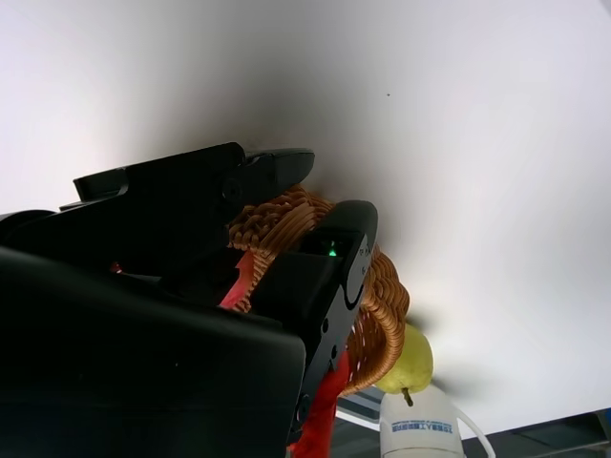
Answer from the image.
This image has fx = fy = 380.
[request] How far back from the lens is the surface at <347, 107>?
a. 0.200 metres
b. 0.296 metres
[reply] a
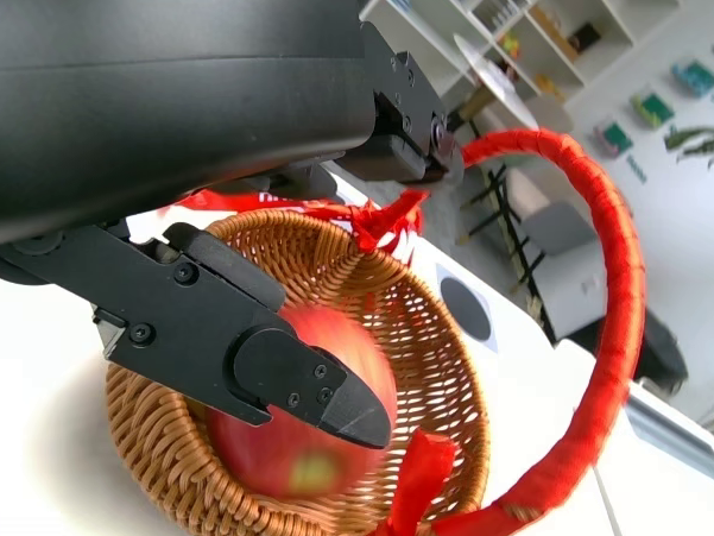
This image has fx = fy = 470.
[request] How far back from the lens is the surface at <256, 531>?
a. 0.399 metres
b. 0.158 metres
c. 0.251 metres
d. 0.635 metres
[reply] b
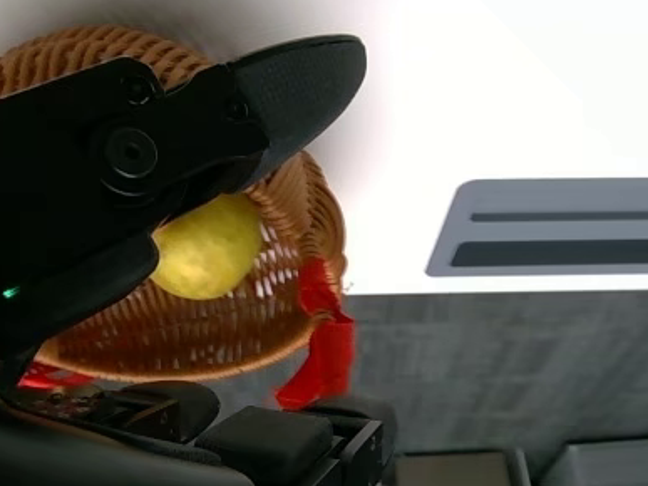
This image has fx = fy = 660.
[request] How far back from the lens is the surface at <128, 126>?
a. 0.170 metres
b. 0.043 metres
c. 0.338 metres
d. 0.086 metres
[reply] d
